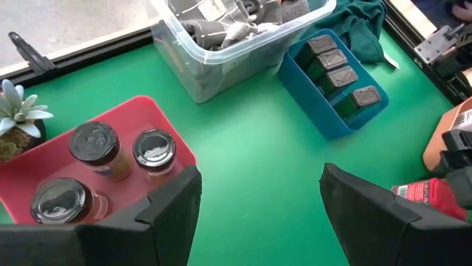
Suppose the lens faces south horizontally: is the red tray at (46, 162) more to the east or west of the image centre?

east

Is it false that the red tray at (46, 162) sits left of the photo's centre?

no

